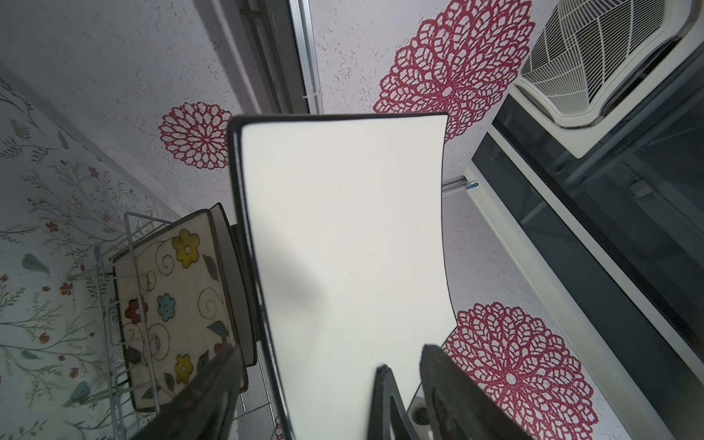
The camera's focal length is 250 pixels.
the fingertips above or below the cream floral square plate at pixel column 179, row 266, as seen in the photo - Below.
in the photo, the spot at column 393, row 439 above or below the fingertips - Below.
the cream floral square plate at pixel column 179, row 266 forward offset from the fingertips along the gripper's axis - 0.216 m.
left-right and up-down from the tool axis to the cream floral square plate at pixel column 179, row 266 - Left 0.204 m, down 0.119 m.
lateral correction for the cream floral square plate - Left 0.204 m.
